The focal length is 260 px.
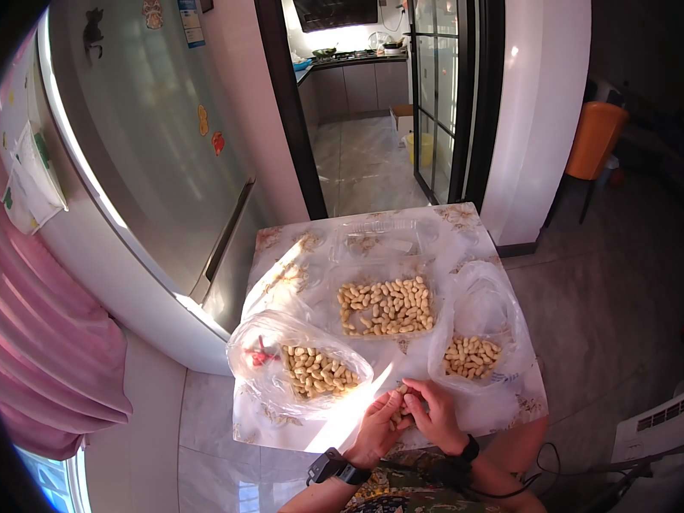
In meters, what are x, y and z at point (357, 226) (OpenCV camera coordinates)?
(0.041, -0.081, 0.701)

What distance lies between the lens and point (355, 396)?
1.381 ft

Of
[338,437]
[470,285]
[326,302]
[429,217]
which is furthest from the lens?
[429,217]

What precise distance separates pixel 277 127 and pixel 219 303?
599 mm

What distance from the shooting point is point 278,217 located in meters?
1.053

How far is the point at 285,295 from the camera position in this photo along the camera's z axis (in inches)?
20.96

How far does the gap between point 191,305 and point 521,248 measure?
143.8 cm

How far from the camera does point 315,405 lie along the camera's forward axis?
0.395 meters

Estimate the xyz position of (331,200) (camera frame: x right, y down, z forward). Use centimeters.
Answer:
(-7.0, -37.5, 173.3)

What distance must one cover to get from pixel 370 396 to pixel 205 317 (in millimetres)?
405

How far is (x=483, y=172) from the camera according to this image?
3.130 ft

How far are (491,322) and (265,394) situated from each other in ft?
1.533

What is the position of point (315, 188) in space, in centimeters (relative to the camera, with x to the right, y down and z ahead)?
(-10.9, -27.5, 104.1)

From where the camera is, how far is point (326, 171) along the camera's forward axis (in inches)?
77.48

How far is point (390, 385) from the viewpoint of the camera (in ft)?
1.443

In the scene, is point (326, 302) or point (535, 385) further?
point (326, 302)

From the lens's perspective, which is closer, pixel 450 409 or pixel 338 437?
pixel 450 409

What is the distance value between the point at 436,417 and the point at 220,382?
1070 mm

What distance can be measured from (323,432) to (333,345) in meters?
0.171

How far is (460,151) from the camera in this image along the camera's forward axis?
96.5cm

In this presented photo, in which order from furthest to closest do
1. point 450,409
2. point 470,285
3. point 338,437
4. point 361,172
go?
point 361,172, point 470,285, point 338,437, point 450,409

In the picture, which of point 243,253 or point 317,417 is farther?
point 243,253

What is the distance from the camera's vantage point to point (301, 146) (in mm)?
882
